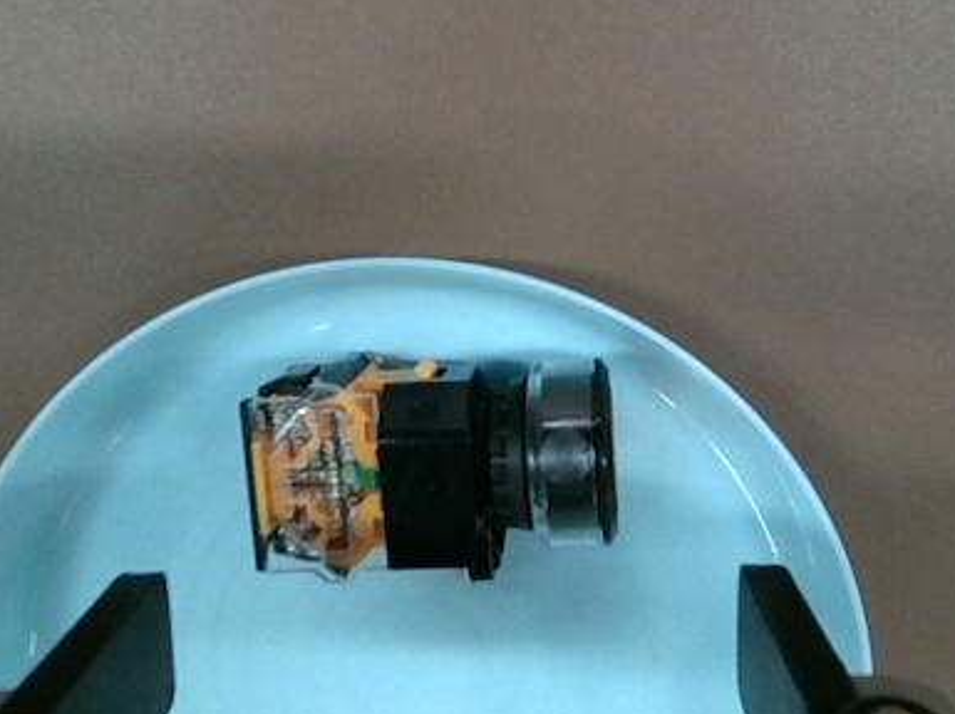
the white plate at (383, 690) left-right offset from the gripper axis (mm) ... left 20
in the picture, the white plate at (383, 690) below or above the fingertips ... below
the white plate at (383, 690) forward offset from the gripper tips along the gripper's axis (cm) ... 4
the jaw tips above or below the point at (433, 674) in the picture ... above
